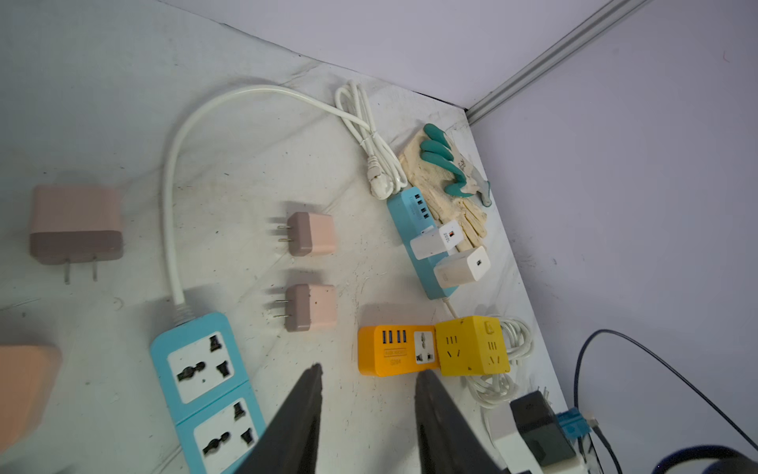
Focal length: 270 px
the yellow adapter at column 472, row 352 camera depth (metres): 0.302
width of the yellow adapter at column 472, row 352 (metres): 0.081
